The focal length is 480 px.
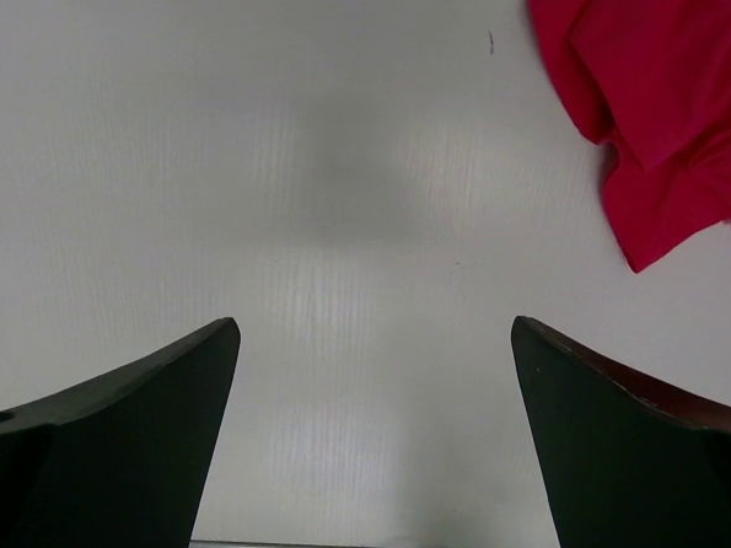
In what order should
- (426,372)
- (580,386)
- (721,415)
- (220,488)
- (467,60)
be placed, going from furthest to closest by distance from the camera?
1. (220,488)
2. (426,372)
3. (467,60)
4. (580,386)
5. (721,415)

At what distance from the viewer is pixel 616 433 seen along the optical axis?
8.6cm

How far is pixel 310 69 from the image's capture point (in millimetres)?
298

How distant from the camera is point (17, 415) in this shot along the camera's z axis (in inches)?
3.12

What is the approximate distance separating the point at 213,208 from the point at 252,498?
24.4 cm

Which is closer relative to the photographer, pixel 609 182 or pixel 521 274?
pixel 609 182

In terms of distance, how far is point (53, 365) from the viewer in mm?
358

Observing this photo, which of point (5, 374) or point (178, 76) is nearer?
point (178, 76)

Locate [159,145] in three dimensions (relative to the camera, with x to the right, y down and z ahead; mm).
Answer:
(-133, -83, 310)

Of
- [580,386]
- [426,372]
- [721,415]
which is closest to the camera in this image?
[721,415]

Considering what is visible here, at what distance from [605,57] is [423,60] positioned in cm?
10.5

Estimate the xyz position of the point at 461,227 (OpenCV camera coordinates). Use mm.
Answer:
(67, -32, 331)

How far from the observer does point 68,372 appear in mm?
360

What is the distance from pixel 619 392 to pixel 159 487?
9.5cm

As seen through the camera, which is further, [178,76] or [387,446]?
[387,446]

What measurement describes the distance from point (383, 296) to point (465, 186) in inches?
3.78

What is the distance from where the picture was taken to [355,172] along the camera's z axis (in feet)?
1.04

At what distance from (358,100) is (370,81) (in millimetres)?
14

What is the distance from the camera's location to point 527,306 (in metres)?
0.35

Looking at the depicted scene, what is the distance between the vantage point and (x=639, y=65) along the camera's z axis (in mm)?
268

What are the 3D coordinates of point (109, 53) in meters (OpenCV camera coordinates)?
(-0.156, -0.134, 0.293)

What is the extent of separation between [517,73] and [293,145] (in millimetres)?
151

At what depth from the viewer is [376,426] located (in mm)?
381
